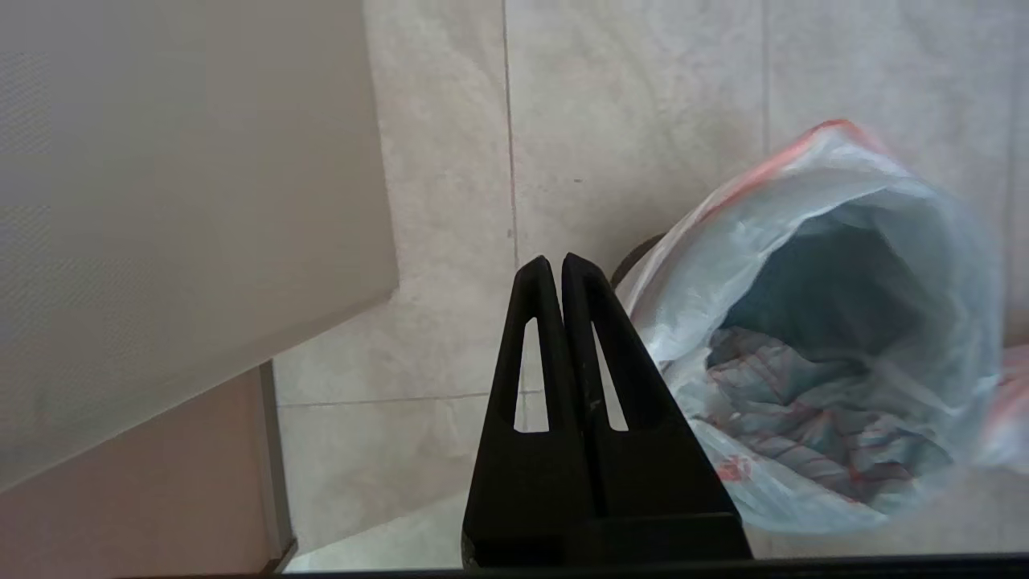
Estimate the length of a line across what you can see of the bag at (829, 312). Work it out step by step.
Physical size ≈ 25.7 cm
Opposite edges: (748, 172), (932, 492)
Apparent size = sqrt((932 - 748)^2 + (492 - 172)^2) = 369 px
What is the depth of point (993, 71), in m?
0.61
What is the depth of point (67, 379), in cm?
17.8
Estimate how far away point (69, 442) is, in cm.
17.9
